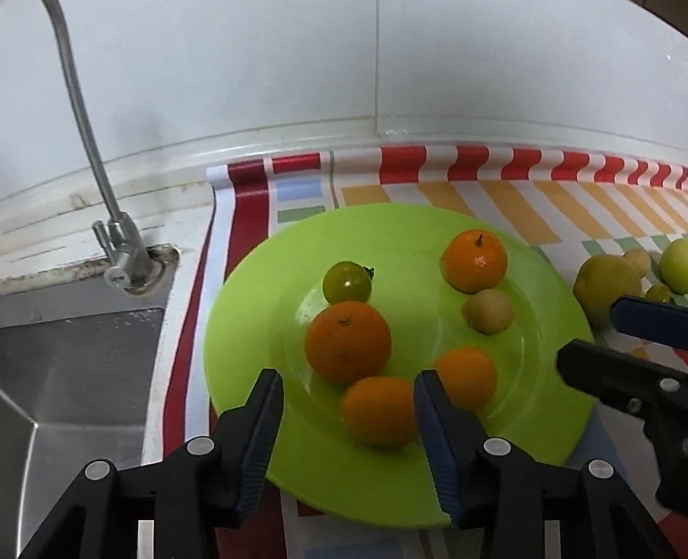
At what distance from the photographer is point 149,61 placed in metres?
0.24

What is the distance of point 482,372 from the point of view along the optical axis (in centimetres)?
15.1

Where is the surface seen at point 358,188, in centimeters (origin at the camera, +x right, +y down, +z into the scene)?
(1.3, -8.6, 33.3)

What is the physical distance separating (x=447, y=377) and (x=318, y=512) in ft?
0.27

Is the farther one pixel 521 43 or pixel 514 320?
pixel 521 43

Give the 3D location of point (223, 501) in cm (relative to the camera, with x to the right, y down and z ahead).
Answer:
(-2.6, 4.7, 6.4)

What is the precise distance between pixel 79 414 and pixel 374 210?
262 millimetres

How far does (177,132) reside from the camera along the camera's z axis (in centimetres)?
28.9

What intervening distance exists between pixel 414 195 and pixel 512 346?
179 millimetres

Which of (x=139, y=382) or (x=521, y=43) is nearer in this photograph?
(x=139, y=382)

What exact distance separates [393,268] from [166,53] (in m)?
0.26

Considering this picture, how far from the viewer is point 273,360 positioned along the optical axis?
18.3cm

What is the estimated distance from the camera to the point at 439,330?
0.674 ft

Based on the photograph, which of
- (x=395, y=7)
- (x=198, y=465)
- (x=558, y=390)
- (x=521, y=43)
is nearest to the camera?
(x=198, y=465)

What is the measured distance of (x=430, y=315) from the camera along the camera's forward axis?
0.701 ft

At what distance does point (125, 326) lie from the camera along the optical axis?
241 mm

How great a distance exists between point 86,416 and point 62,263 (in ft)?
0.59

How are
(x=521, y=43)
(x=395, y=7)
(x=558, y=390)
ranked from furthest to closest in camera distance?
(x=521, y=43), (x=395, y=7), (x=558, y=390)

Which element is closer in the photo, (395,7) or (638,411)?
(638,411)

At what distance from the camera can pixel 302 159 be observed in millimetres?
303

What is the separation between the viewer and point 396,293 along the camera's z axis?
8.93 inches

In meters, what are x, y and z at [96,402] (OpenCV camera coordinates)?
(-0.168, 0.082, 0.193)

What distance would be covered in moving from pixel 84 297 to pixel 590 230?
473 mm
